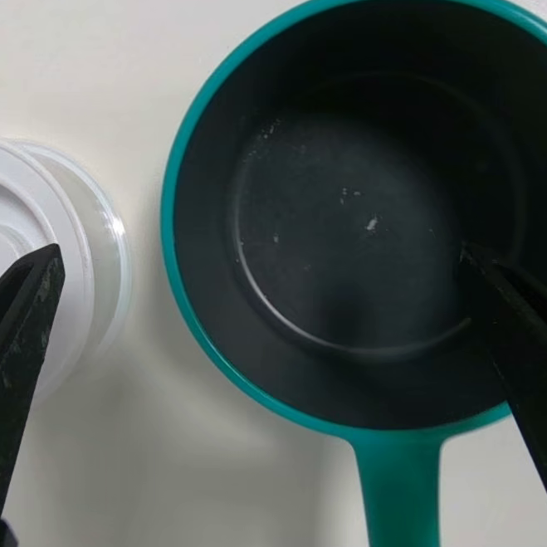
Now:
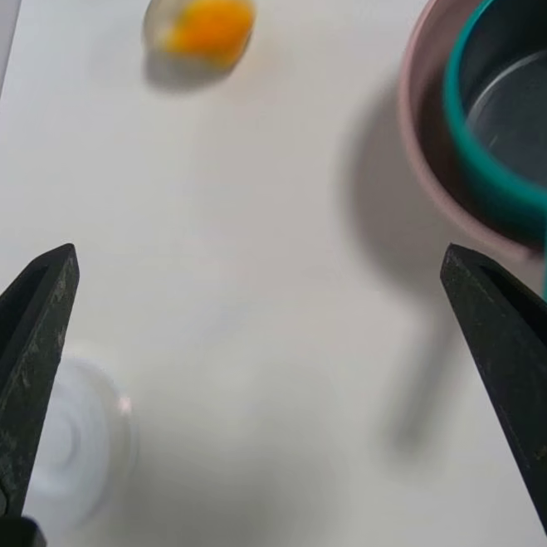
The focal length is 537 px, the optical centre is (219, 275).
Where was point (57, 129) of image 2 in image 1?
out of view
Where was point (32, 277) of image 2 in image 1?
on the gripper
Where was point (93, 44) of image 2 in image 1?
out of view
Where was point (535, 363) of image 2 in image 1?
on the gripper
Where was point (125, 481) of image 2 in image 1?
[117, 335]
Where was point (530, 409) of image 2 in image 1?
on the gripper
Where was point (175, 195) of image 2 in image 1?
out of view
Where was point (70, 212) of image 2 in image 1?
out of view
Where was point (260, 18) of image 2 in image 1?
out of view
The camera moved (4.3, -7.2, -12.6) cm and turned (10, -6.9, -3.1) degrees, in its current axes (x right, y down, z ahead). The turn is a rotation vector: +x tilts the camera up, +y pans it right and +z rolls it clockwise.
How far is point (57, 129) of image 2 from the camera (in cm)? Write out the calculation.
In image 1: out of view, so can't triangulate
Depth by eye ~ 37.6 cm
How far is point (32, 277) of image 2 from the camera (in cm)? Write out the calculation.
In image 1: it moves with the camera, so can't triangulate
Depth by eye ~ 11.1 cm
